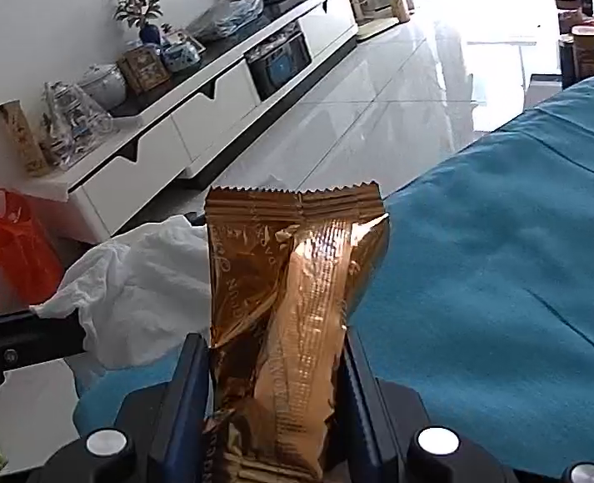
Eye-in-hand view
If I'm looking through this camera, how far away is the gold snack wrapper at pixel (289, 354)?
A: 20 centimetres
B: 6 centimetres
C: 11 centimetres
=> C: 11 centimetres
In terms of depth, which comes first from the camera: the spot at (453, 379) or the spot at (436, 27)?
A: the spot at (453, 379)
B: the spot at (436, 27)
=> A: the spot at (453, 379)
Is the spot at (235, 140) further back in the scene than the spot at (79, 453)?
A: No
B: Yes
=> B: Yes
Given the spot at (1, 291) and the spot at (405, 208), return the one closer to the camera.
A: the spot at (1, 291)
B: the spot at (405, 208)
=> B: the spot at (405, 208)
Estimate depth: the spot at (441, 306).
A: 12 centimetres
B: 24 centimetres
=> B: 24 centimetres
